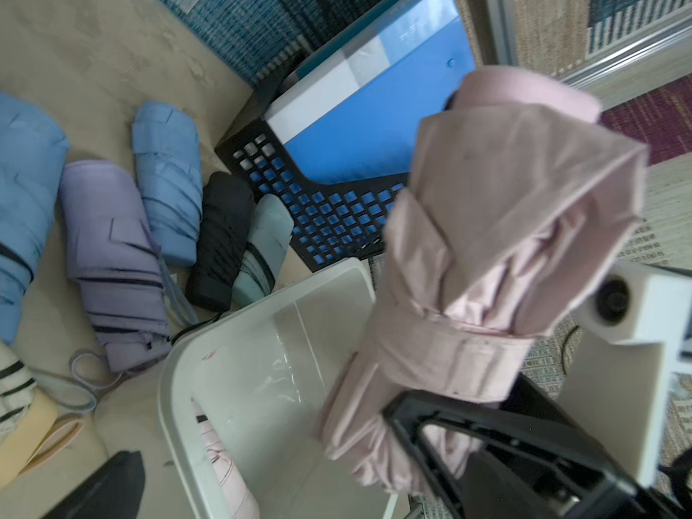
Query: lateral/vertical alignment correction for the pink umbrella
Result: right 0.066 m, up 0.058 m
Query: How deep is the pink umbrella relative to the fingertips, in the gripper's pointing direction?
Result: ~0.040 m
